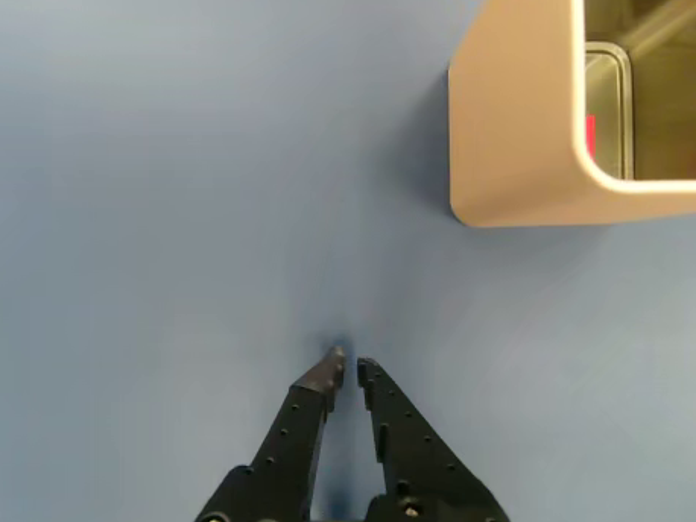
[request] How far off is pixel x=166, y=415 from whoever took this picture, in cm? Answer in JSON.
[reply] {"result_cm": 15.0}
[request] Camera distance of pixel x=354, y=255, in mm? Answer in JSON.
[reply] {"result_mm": 158}
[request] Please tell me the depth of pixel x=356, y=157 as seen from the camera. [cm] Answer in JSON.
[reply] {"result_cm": 16.1}
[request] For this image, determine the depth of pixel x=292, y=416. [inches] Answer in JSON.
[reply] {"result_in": 4.0}
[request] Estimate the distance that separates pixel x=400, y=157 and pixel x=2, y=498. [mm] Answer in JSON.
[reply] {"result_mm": 222}
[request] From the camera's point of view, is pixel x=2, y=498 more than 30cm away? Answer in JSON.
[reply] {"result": false}
